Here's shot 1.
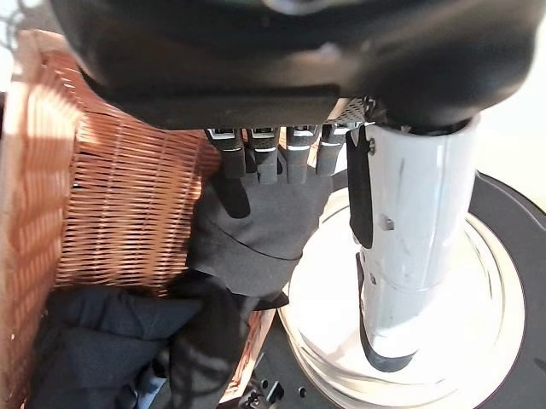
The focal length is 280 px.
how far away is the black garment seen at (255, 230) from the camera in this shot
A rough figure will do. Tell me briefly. It's roughly 232 mm from the lens.
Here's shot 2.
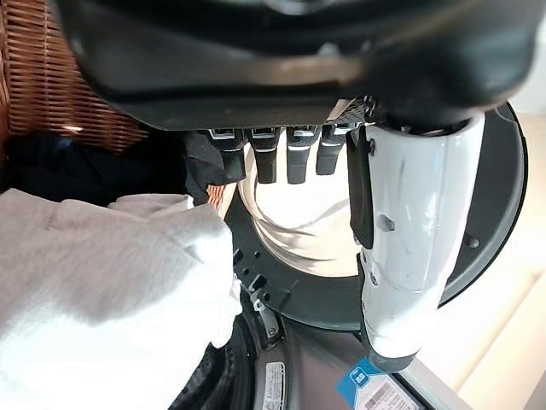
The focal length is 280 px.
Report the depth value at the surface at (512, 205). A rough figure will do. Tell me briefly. Around 223 mm.
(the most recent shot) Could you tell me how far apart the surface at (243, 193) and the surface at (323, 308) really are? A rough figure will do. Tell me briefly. They're about 155 mm apart.
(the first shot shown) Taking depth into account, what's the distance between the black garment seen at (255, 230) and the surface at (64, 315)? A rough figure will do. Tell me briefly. ~159 mm
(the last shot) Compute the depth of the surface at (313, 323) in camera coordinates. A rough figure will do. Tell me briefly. Approximately 272 mm.
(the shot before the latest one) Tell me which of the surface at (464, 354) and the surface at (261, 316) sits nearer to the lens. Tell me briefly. The nearer one is the surface at (464, 354).
